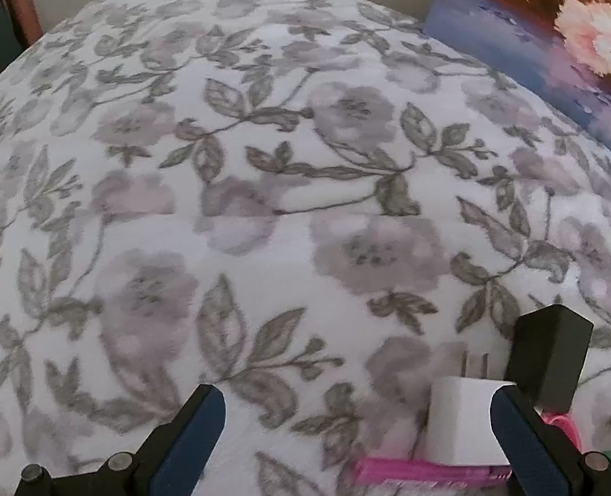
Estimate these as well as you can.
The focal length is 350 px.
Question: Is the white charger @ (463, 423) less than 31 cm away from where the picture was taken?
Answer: Yes

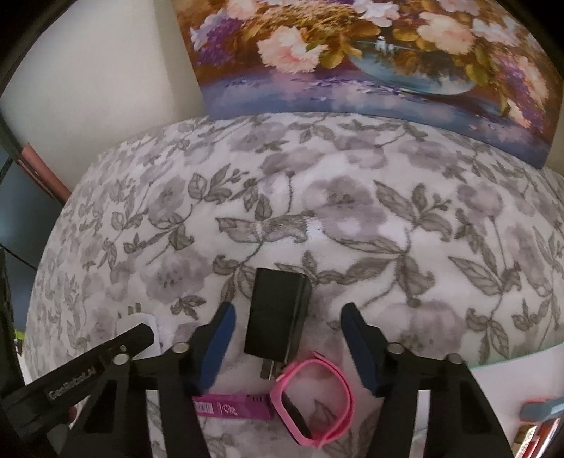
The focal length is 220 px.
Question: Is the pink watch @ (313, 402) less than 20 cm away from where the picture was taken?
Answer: Yes

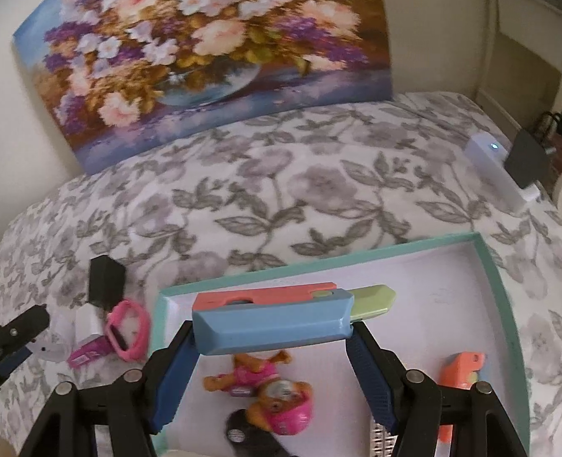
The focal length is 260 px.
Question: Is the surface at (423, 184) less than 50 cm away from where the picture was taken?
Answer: Yes

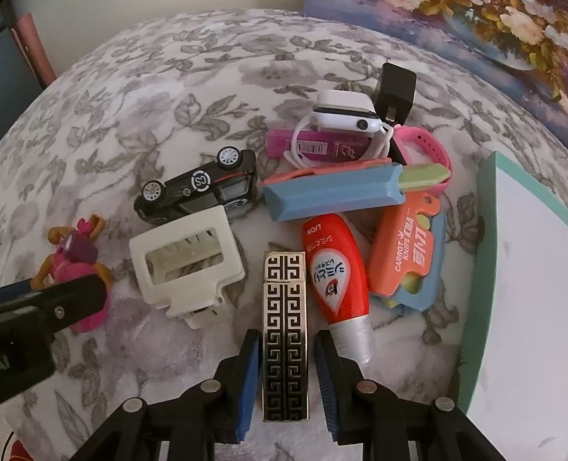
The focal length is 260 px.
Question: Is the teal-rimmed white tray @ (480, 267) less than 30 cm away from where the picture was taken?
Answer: Yes

